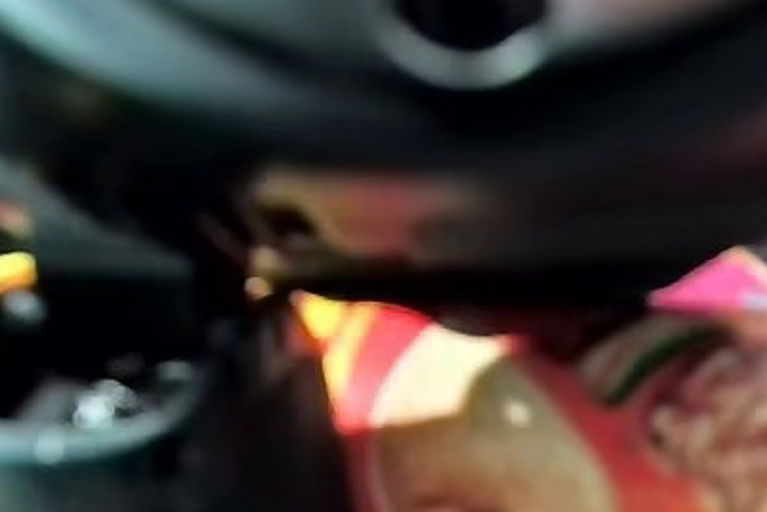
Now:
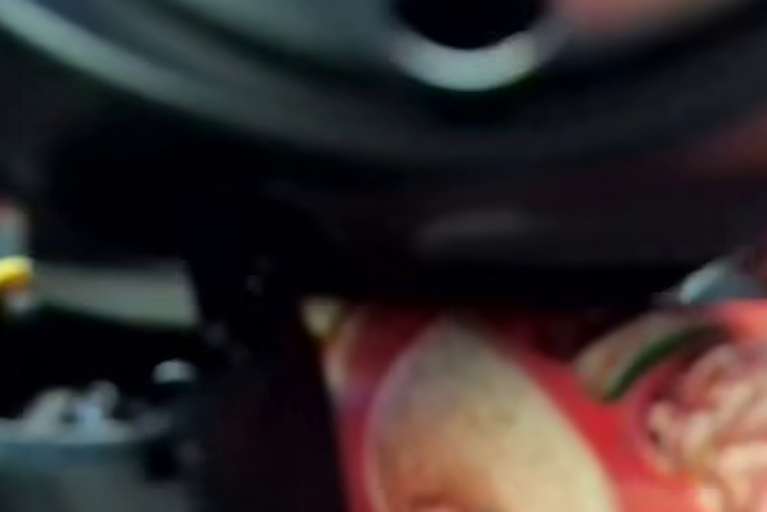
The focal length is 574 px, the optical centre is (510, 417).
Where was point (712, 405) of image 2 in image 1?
moved
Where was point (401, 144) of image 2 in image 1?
on the gripper
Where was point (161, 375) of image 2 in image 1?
on the gripper
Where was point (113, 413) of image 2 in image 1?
on the gripper
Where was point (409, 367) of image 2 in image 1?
moved
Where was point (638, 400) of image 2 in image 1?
moved
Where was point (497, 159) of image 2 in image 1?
on the gripper
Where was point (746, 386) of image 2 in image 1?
moved
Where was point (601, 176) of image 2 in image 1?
on the gripper
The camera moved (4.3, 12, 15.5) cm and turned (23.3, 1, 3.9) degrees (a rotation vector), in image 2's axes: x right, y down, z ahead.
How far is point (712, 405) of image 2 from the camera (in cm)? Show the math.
In image 1: it moved, so can't triangulate
Depth by eye ~ 8.2 cm
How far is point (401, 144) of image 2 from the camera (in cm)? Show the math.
In image 1: it moves with the camera, so can't triangulate
Depth by eye ~ 4.8 cm
